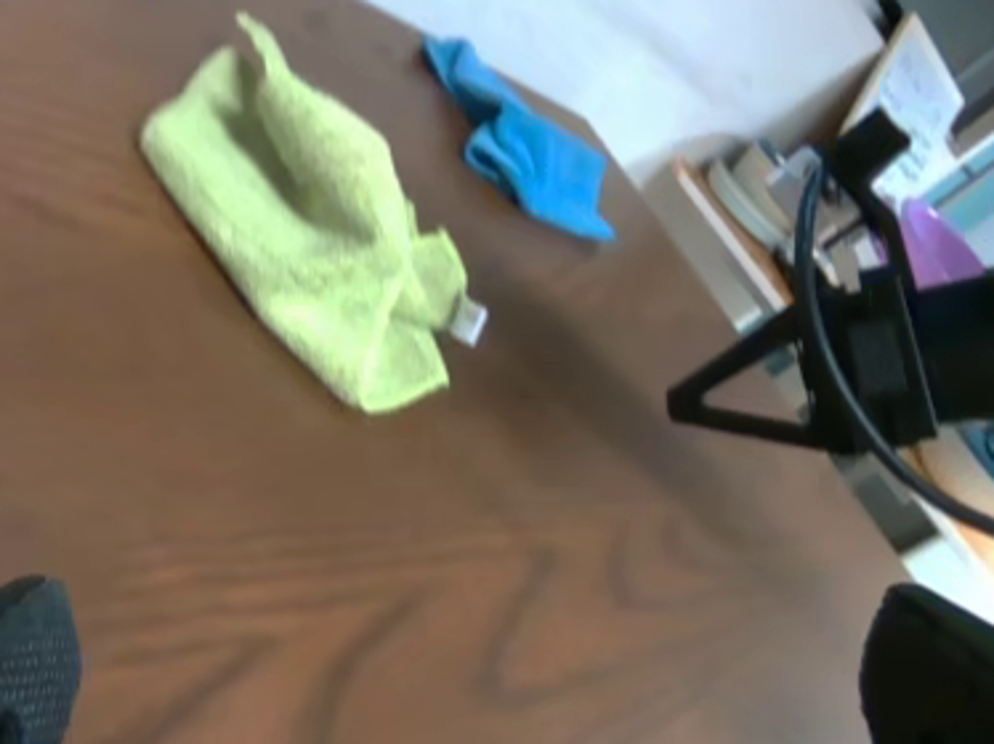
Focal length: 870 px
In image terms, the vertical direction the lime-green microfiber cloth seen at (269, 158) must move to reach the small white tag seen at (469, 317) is down.
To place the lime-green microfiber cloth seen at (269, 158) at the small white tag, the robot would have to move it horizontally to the right in the image.
